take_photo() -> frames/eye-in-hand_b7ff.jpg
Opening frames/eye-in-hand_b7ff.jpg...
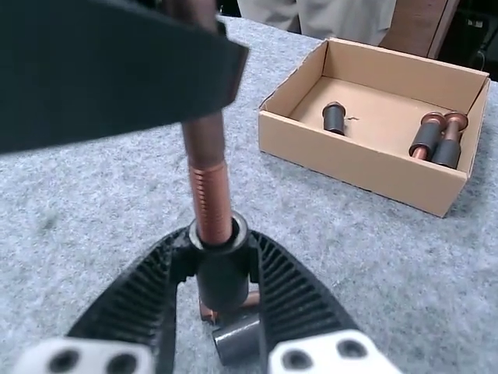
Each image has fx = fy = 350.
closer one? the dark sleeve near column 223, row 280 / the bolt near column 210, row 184 the bolt
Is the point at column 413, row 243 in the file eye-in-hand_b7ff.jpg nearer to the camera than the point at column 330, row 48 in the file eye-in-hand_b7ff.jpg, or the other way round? the point at column 413, row 243 in the file eye-in-hand_b7ff.jpg
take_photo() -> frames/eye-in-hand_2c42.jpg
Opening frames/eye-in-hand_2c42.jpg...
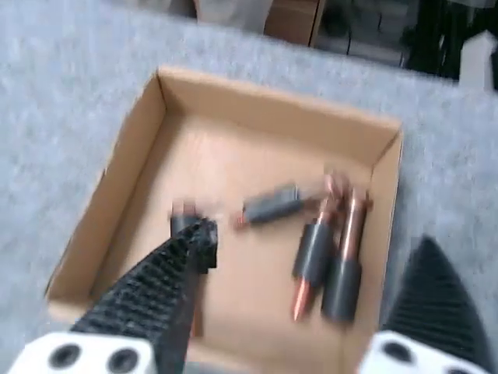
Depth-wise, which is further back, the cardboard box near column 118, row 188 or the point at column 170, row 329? the cardboard box near column 118, row 188
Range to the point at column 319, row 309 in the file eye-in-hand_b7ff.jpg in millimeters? ~89 mm
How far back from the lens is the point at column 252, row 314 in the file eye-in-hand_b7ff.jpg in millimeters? ~200 mm
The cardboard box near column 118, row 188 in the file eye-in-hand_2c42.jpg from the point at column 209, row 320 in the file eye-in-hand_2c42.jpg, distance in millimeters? ~95 mm
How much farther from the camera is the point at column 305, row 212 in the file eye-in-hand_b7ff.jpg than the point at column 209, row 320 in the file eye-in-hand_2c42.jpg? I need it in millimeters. 54 mm
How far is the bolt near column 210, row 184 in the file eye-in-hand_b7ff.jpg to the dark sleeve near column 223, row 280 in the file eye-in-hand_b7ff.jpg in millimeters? ~44 mm
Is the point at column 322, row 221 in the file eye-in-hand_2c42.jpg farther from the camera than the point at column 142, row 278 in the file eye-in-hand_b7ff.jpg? yes
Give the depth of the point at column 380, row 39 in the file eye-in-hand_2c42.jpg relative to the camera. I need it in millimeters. ~1046 mm
